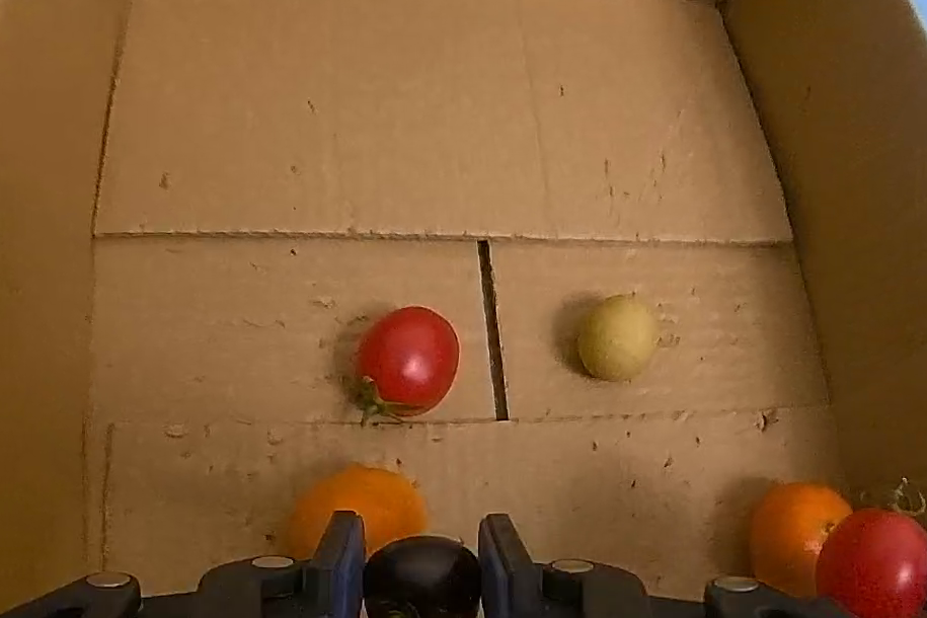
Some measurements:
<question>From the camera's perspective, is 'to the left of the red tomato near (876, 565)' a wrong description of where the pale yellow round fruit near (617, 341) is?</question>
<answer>no</answer>
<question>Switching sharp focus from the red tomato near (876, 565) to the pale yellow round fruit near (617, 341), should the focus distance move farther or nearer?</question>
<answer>farther</answer>
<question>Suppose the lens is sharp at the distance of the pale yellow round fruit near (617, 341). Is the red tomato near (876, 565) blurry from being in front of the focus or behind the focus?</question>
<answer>in front of the focus</answer>
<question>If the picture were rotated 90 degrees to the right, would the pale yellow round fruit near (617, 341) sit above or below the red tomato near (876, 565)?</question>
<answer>above</answer>
